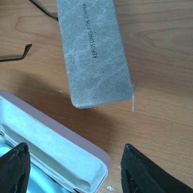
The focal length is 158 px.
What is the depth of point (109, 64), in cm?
16.3
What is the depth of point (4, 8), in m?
0.259
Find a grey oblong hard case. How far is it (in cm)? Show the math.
Location: (93, 52)
Edges: (65, 60), (124, 50)
Apparent size = √((124 - 65)² + (60 - 50)²) = 60 px
Actual size ≈ 6.4 cm
Distance = focal length · actual size / apparent size = 158 · 6.4 / 60 = 16.9 cm
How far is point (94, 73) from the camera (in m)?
0.167
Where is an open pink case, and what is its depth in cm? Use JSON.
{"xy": [46, 137], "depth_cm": 19.5}
